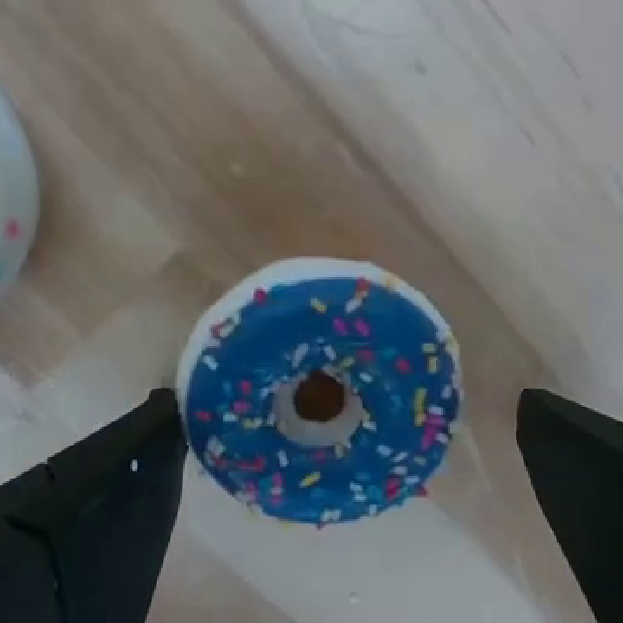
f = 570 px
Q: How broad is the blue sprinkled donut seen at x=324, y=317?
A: 4.2 centimeters
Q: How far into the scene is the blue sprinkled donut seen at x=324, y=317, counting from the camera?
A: 8.0 centimeters
